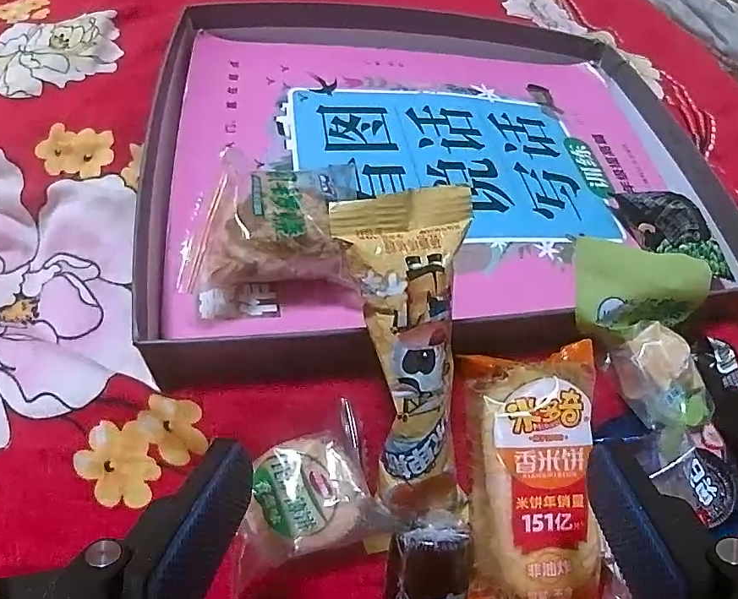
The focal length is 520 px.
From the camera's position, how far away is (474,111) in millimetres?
289

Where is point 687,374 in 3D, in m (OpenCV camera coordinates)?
(0.123, 0.029, 0.174)

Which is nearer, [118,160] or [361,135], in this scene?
[118,160]

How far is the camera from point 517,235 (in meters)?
0.238

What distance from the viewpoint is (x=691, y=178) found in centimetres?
27.7

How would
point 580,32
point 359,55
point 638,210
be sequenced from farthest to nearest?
1. point 580,32
2. point 359,55
3. point 638,210

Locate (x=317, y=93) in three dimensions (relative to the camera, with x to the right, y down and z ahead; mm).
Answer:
(-31, -115, 275)

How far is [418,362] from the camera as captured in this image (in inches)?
5.36

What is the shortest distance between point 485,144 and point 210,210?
0.159 metres

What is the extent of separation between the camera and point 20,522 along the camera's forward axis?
12.7 cm

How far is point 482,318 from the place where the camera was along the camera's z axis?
17.3 centimetres

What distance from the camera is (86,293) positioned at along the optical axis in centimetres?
18.9

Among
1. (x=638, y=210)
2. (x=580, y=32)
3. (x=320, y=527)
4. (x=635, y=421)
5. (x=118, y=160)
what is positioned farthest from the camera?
(x=580, y=32)

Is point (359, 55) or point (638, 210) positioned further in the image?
point (359, 55)

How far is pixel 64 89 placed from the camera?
0.743 feet

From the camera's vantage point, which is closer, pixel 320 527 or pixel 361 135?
pixel 320 527

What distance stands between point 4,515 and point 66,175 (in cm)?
15.3

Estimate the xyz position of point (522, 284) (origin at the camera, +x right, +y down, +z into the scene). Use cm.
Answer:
(6.7, -0.7, 22.3)

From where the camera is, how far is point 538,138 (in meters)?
0.288

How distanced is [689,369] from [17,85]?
1.156 ft

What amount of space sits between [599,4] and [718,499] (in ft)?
1.775

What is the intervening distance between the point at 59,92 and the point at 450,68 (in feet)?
0.776
